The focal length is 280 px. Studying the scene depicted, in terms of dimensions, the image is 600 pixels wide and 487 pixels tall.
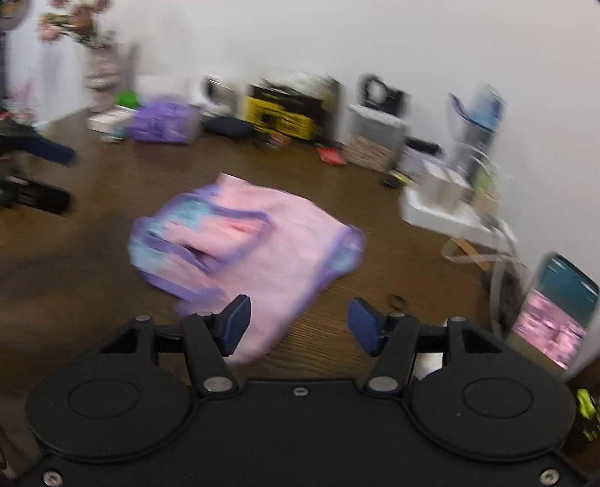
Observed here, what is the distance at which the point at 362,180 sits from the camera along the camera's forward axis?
0.495m

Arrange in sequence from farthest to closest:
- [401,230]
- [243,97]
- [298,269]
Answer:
[243,97] → [401,230] → [298,269]

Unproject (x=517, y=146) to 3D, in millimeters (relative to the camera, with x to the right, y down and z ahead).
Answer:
(464, -191, 450)

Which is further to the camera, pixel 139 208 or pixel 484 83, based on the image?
pixel 484 83

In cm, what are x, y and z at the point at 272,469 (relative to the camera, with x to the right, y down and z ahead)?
(-0.5, 3.8, 3.4)

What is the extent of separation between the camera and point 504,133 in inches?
17.72

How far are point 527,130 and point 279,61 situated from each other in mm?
590

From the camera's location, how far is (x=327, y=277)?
0.284 metres

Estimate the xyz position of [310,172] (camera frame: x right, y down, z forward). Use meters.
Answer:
(0.016, -0.110, 0.486)

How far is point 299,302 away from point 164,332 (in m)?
0.181

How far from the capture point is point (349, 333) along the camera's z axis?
243 millimetres

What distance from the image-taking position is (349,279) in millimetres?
297

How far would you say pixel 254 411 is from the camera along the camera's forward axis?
0.048 meters

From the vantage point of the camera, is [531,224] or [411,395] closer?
[411,395]

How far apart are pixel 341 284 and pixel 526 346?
193mm

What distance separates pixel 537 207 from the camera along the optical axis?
48.1cm

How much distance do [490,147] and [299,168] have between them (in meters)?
0.399

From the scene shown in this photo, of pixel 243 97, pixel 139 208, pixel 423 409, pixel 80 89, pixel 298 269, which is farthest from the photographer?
pixel 80 89

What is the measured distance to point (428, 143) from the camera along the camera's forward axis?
51.7cm

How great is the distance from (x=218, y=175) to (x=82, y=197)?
231 mm

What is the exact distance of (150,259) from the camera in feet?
0.831

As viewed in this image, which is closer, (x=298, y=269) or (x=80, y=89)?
(x=298, y=269)

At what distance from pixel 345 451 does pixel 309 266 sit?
0.804ft
